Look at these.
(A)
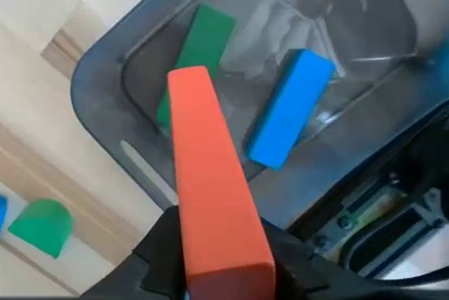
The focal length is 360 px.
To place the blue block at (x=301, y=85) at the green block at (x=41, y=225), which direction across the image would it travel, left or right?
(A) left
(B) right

A

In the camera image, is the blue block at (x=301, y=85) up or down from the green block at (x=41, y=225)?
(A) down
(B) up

B

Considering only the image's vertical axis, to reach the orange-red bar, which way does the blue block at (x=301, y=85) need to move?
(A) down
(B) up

A

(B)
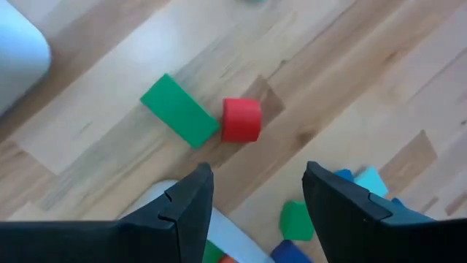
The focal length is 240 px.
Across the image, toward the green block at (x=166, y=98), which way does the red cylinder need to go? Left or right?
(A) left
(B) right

A

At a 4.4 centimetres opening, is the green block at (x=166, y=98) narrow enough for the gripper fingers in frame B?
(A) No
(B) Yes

B

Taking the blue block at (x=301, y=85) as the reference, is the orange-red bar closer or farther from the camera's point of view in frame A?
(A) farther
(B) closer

B

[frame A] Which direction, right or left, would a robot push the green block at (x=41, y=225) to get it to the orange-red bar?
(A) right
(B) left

A

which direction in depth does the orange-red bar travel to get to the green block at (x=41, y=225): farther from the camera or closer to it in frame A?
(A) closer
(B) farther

B

